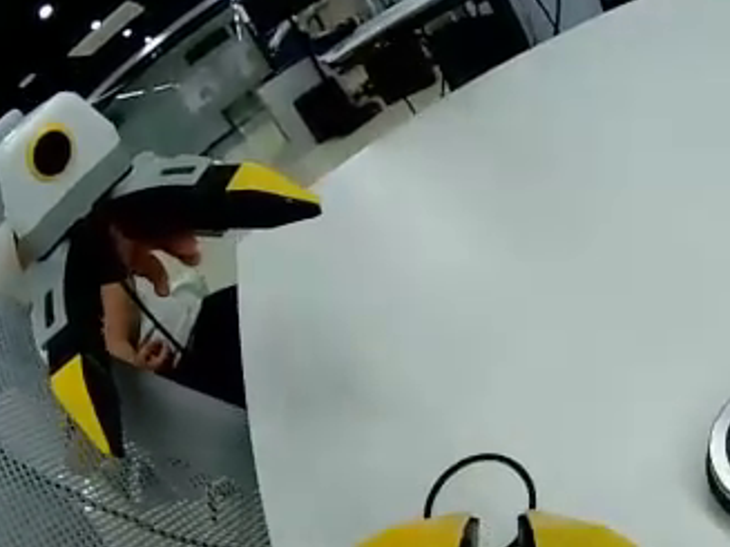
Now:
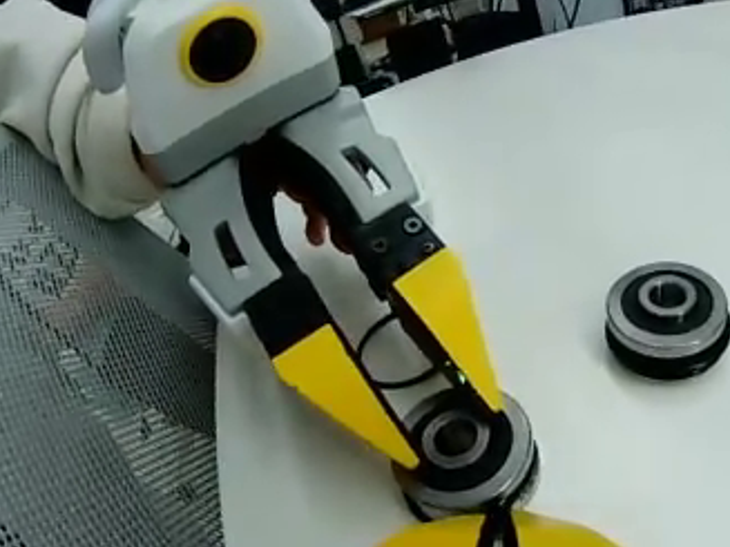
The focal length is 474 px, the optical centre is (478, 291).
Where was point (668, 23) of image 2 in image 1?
[652, 11]
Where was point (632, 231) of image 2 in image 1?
[704, 317]
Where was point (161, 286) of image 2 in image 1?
[180, 440]
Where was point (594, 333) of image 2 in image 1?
[688, 475]
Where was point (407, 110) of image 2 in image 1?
[404, 165]
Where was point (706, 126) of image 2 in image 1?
out of view
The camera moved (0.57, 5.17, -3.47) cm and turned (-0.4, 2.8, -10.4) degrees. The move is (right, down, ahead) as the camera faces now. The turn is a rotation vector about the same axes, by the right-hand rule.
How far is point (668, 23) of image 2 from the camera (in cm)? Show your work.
In image 1: (652, 11)
Lens distortion: too large to triangulate
Estimated depth ≈ 53.9 cm
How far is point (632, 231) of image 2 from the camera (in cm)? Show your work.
In image 1: (704, 317)
Lens distortion: too large to triangulate
Estimated depth ≈ 20.8 cm
